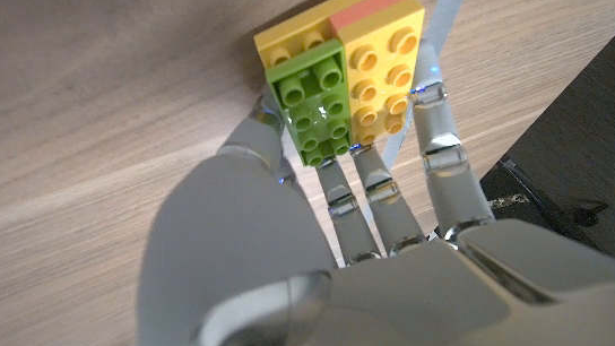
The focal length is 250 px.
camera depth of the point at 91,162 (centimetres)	13.3
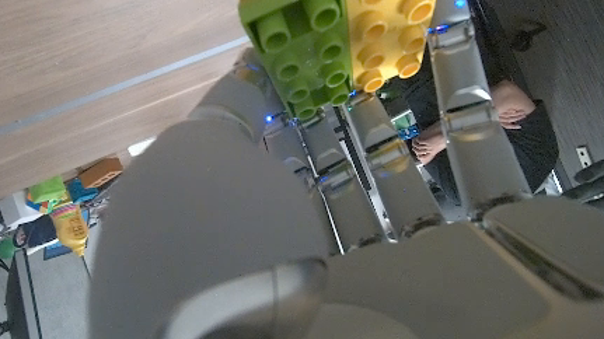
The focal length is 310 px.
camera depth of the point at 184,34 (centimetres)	37.8
